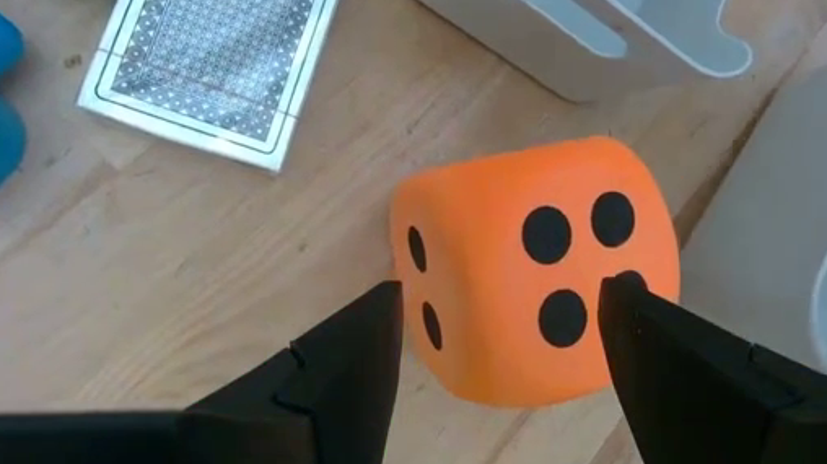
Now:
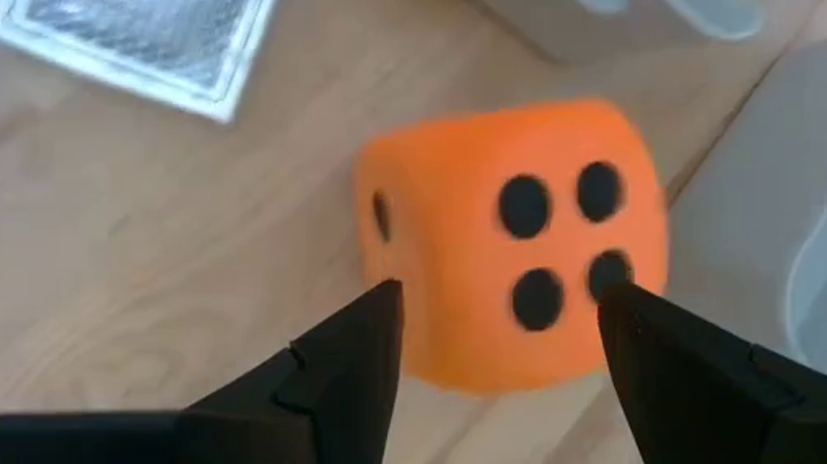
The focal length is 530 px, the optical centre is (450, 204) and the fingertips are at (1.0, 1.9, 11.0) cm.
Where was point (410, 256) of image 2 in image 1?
[443, 282]
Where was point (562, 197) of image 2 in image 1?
[579, 225]
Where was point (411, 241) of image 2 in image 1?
[443, 269]
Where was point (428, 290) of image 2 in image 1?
[461, 312]
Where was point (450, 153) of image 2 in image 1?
[477, 190]
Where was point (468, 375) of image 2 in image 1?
[501, 390]
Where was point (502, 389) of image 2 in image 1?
[534, 403]
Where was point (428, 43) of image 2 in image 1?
[451, 91]
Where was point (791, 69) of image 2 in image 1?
[791, 98]
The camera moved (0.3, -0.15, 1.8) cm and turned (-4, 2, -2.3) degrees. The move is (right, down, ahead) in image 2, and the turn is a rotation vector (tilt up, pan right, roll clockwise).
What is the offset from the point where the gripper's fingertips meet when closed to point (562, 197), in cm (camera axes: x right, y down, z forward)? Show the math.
Match in image 1: (579, 225)
Lens distortion: small
With the camera's turn undone = (579, 225) rotated by (4, -2, 2.3) degrees = (559, 193)
Disparity in y = 193 - 197 = -4 px, too small to triangulate
Estimated depth ~ 14.2 cm
Right of the camera = (x - centre x) * depth / focal length = (562 - 450) * 14.2 / 530 = 3.0 cm
Down from the camera = (y - centre y) * depth / focal length = (197 - 204) * 14.2 / 530 = -0.2 cm
Offset = (right, down, depth) - fingertips = (3.0, -0.2, 14.2) - (1.0, 1.9, 11.0) = (2.0, -2.1, 3.2) cm
Between the fingers? no
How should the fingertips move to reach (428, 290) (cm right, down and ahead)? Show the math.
Match in image 1: (461, 312)
Lens distortion: small
With the camera's turn undone = (461, 312) rotated by (4, -2, 2.3) degrees = (439, 274)
Disparity in y = 274 - 290 = -16 px
Pixels from centre = 274 - 204 = 70 px
Depth = (focal length * move down - pixels from centre * move ahead) / disparity = (530 * (-0.15) - 70 * 1.8) / (-16) = (-79.5 - 126) / (-16) = -205.5 / (-16) = 12.8 cm
Right of the camera = (x - centre x) * depth / focal length = (428 - 450) * 12.8 / 530 = -0.5 cm
Down from the camera = (y - centre y) * depth / focal length = (290 - 204) * 12.8 / 530 = 2.1 cm
Offset = (right, down, depth) - fingertips = (-0.5, 2.1, 12.8) - (1.0, 1.9, 11.0) = (-1.5, 0.2, 1.8) cm
Between the fingers? no
